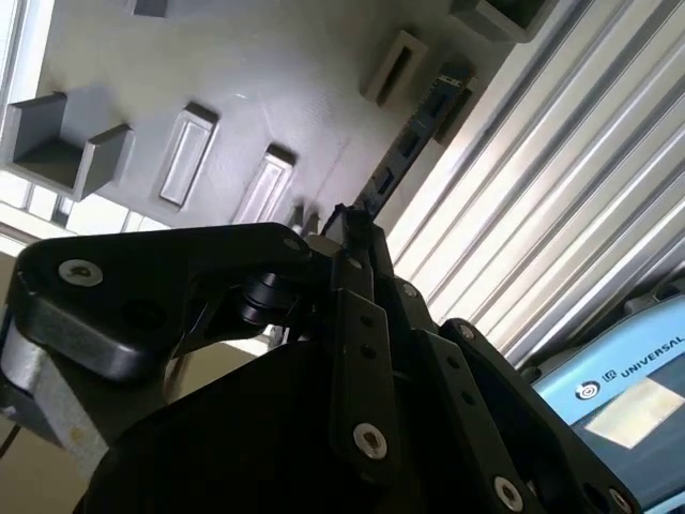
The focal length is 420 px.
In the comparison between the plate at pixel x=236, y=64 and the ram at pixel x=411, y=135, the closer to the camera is the ram.
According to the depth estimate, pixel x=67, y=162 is 8.7 inches from the camera.
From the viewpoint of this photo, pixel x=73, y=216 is 10.2 inches away.
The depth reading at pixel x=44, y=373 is 2.7 inches.
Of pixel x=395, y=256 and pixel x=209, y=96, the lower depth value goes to pixel x=209, y=96.
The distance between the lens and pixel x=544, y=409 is 3.7 inches.
